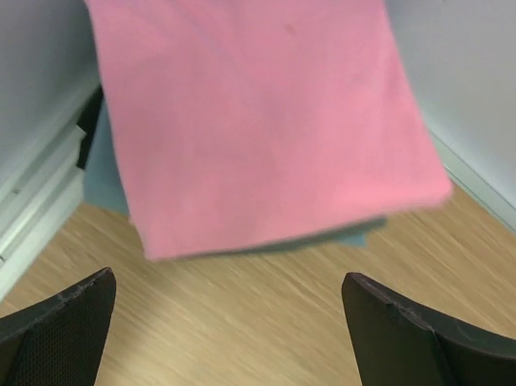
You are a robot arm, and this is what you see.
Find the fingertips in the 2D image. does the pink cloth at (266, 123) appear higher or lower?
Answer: higher
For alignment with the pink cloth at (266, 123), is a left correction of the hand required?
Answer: no
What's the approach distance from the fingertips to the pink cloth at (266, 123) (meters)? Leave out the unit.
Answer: 0.151
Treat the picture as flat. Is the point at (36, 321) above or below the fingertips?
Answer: below
